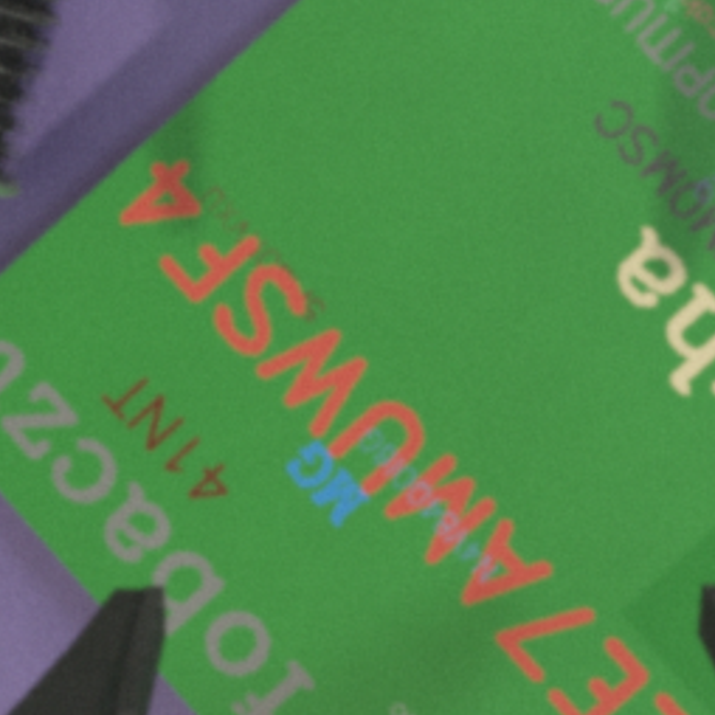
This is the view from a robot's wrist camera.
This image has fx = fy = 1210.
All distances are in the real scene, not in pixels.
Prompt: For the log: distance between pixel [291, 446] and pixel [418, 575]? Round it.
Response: 2cm

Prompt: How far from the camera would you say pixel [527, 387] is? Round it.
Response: 14cm

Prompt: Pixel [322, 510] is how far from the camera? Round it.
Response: 14cm

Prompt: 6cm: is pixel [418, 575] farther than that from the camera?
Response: Yes

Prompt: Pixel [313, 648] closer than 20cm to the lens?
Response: Yes

